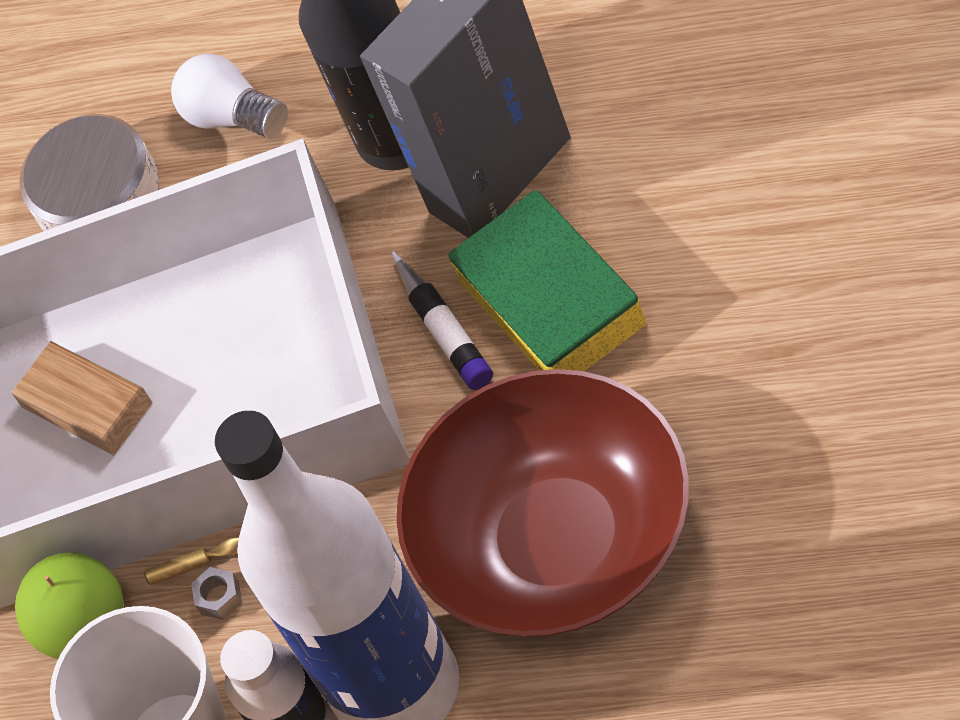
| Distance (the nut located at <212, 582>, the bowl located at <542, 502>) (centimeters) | 20 |
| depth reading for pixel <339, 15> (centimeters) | 177 |
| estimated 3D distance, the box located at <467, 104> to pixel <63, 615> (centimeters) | 38 |
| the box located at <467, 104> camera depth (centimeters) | 176 |
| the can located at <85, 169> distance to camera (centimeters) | 190 |
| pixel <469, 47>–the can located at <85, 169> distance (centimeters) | 30 |
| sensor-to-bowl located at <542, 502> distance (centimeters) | 175 |
